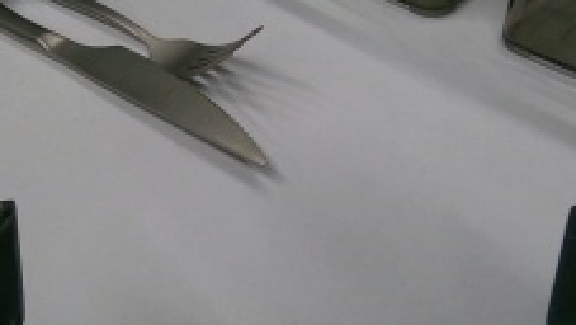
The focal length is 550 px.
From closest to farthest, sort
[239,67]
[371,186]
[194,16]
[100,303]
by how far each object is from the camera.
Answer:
[100,303], [371,186], [239,67], [194,16]

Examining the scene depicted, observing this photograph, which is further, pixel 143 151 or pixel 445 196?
pixel 143 151

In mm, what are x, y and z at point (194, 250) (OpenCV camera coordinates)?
(-28, 26, 159)

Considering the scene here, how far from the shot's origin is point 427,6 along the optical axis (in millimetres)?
222

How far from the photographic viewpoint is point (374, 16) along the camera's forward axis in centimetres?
22.5

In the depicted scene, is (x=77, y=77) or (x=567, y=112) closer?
(x=567, y=112)

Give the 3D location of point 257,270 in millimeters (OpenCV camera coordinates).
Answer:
(-9, 30, 153)

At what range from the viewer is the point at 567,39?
0.634 ft

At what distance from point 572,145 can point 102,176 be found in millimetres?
147

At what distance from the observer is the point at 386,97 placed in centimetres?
19.4

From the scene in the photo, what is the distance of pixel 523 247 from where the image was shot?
15.1cm

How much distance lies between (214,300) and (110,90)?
0.101 meters

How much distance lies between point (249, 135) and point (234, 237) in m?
0.041

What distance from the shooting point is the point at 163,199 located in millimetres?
172

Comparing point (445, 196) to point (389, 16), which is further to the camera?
point (389, 16)

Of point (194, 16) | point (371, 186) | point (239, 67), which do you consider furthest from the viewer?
point (194, 16)

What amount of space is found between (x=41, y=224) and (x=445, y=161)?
128 millimetres

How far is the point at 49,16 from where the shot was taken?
25.1cm

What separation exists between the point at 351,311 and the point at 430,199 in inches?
1.68

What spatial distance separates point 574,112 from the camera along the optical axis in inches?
7.16

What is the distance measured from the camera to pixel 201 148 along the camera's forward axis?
18.5 cm

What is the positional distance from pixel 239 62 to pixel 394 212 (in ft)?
0.293

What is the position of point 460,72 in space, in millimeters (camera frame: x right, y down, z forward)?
(59, -31, 199)
